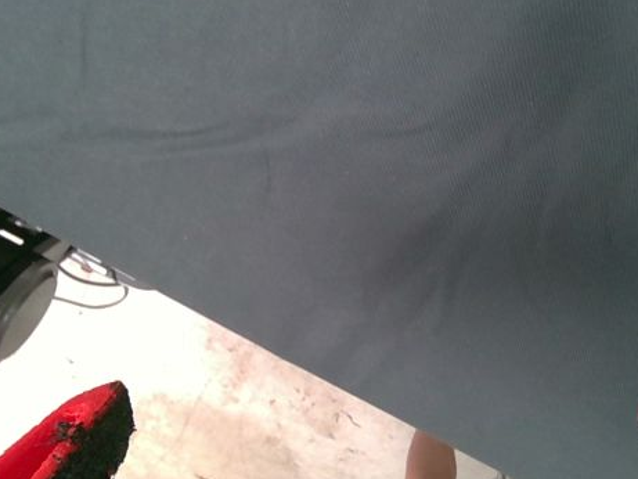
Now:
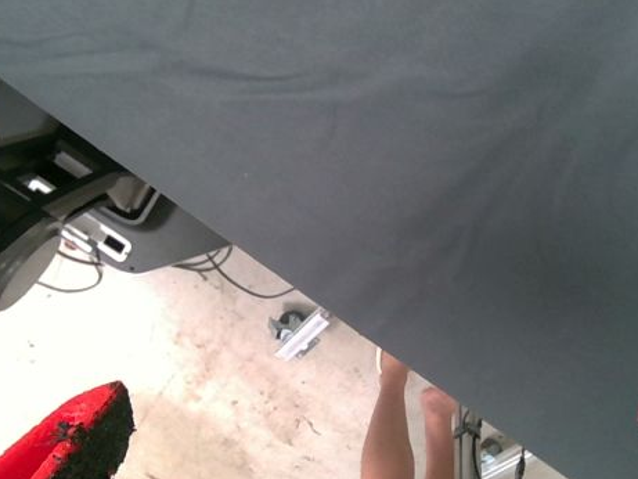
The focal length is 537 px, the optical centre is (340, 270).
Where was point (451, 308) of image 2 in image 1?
[436, 359]
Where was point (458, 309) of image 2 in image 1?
[444, 360]
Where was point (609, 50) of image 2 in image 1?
[583, 62]
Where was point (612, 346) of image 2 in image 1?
[628, 389]
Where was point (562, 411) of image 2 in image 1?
[578, 457]
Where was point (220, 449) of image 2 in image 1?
[264, 447]
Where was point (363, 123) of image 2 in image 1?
[301, 172]
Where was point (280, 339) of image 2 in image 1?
hidden
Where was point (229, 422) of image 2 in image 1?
[269, 421]
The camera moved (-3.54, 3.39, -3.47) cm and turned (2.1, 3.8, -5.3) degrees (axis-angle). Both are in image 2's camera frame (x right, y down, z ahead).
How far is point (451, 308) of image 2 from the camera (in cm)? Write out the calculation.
In image 1: (436, 359)
Lens distortion: small
Without the rotation = (436, 359) rotated by (-2.1, -3.8, 5.3) degrees = (391, 385)
Parallax in y = 385 - 308 = 77 px
Pixels from centre = 385 - 270 = 115 px
Depth = (focal length * move down - pixels from centre * move ahead) / parallax = (537 * 3.39 - 115 * (-3.47)) / 77 = (1820.43 - (-399.05)) / 77 = 2219.48 / 77 = 28.8 cm
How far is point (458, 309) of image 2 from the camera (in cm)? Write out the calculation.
In image 1: (444, 360)
Lens distortion: small
Without the rotation = (444, 360) rotated by (-2.1, -3.8, 5.3) degrees = (399, 387)
Parallax in y = 387 - 309 = 78 px
Pixels from centre = 387 - 270 = 117 px
Depth = (focal length * move down - pixels from centre * move ahead) / parallax = (537 * 3.39 - 117 * (-3.47)) / 78 = (1820.43 - (-405.99)) / 78 = 2226.42 / 78 = 28.5 cm
